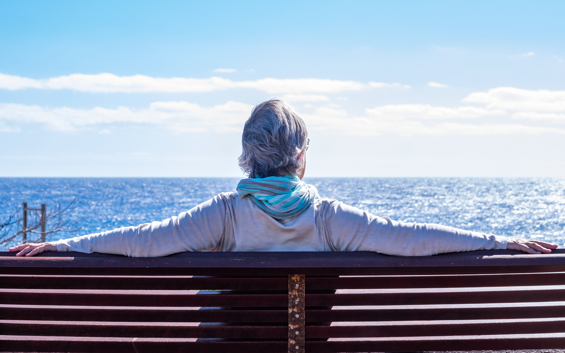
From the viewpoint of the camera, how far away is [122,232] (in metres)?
1.62

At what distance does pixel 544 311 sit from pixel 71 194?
242ft

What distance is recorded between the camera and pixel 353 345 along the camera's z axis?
168 centimetres

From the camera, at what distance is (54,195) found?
2522 inches

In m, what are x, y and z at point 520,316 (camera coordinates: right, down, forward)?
(0.93, 0.55, 1.71)

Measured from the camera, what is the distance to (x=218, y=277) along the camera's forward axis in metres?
1.60

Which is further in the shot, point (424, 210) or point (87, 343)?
point (424, 210)

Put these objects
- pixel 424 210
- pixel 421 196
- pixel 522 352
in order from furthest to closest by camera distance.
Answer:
pixel 421 196
pixel 424 210
pixel 522 352

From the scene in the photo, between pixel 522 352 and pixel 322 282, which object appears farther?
pixel 522 352

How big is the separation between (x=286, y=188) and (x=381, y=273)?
0.48 m

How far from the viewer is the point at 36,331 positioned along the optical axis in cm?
167

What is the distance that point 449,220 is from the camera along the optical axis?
1258 inches

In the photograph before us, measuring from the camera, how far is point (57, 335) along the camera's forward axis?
5.49 ft

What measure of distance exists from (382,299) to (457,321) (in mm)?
880

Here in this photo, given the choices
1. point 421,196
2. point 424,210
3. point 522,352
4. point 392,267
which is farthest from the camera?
point 421,196

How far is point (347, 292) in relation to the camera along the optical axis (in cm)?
186

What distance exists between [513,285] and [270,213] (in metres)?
0.97

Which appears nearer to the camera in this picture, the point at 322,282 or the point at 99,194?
the point at 322,282

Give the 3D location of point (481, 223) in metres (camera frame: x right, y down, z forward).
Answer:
(13.61, 3.21, 29.89)

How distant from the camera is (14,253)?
1.70 meters

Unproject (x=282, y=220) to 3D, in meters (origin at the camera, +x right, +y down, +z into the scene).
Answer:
(0.00, 0.17, 1.72)

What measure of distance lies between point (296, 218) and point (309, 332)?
43cm

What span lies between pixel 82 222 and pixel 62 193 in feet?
146
